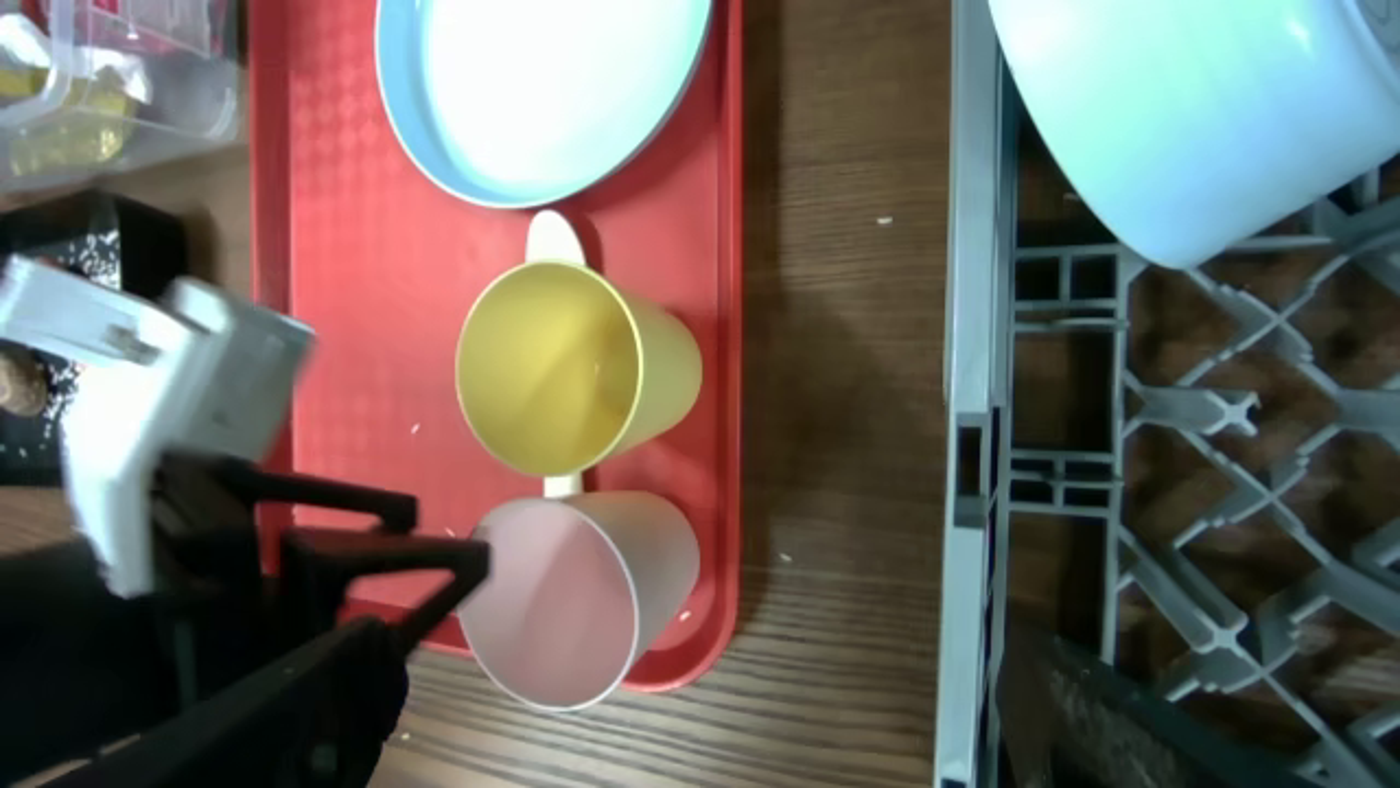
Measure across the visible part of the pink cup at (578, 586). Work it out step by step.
True span ≈ 7.4 cm
Edge pixels: (578, 495), (578, 708)
Span in the image = 708 - 495 = 213 px
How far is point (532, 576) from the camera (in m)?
0.28
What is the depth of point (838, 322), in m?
0.29
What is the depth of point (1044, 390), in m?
0.26
